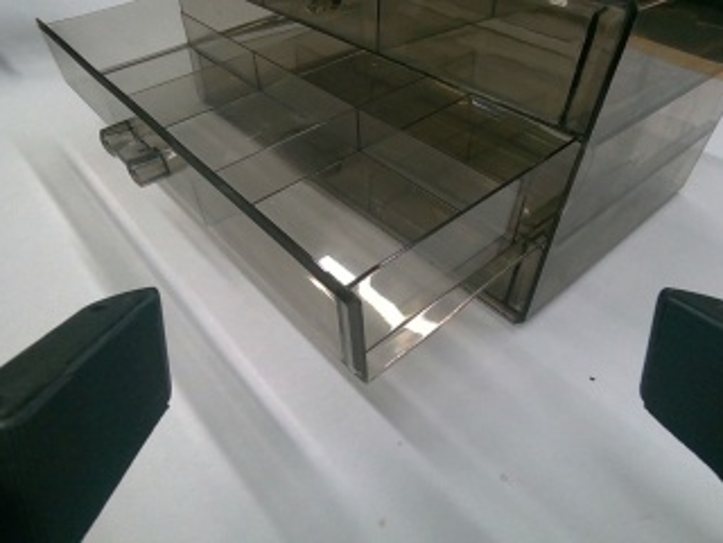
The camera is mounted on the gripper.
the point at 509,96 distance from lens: 14 centimetres
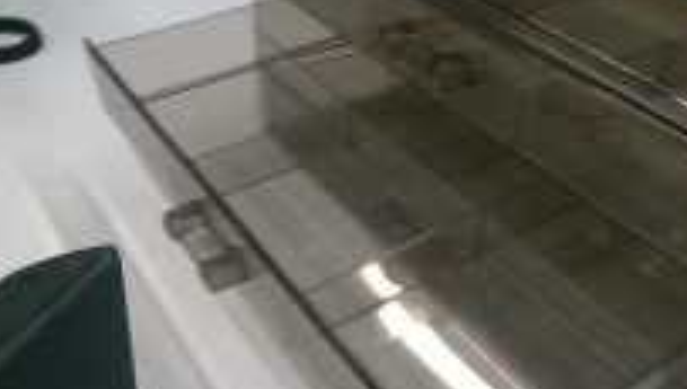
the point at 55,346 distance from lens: 7 centimetres
